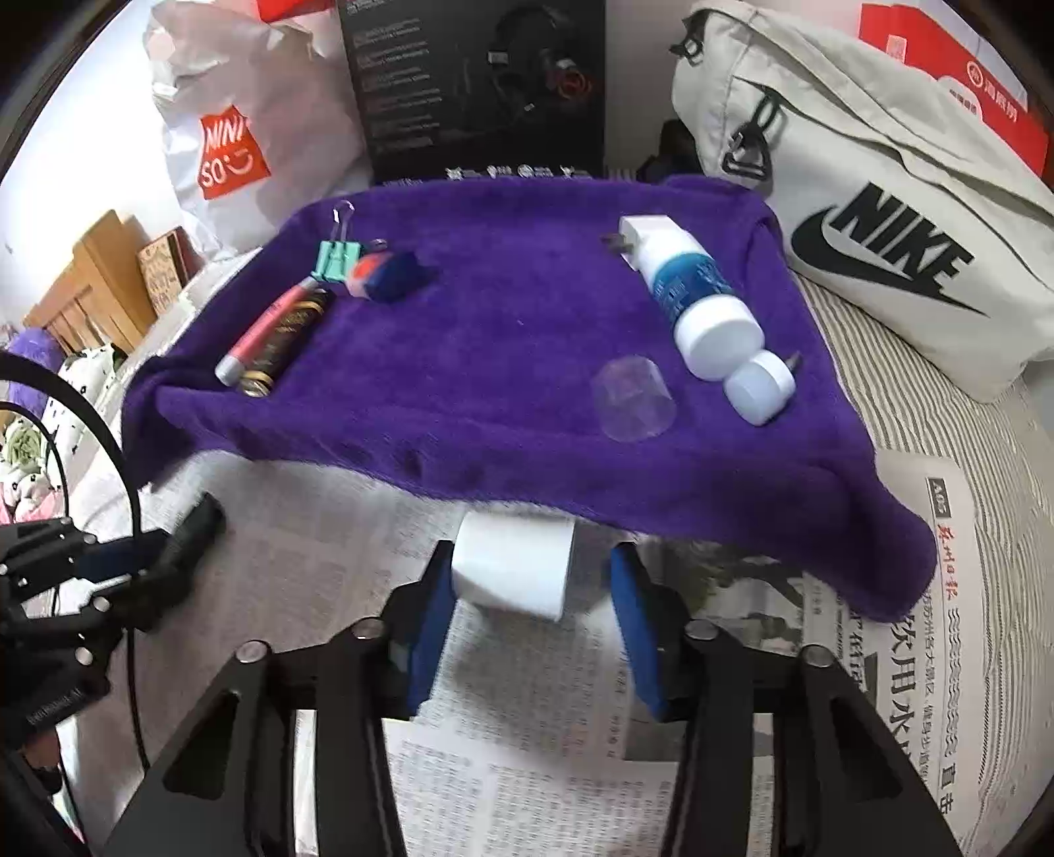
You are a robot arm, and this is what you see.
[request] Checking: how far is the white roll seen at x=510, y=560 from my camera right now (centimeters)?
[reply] 10.4
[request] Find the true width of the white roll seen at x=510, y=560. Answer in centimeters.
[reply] 3.2
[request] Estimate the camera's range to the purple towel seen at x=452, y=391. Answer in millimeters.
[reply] 165
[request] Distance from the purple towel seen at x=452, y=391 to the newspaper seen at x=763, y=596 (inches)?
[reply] 5.6
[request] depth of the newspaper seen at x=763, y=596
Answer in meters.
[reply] 0.114
